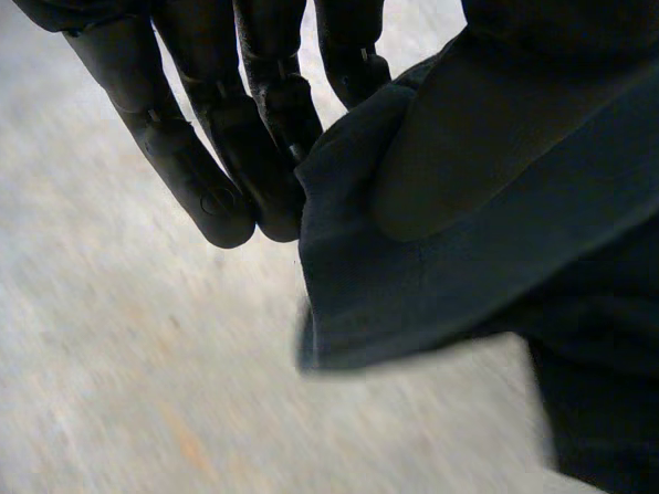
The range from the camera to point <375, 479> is 515 mm.
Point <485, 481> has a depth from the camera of 490 mm.
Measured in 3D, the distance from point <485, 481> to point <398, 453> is 101 mm.
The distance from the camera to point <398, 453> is 519 mm.
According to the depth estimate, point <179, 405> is 573 mm from the camera.
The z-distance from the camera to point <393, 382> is 541 mm.
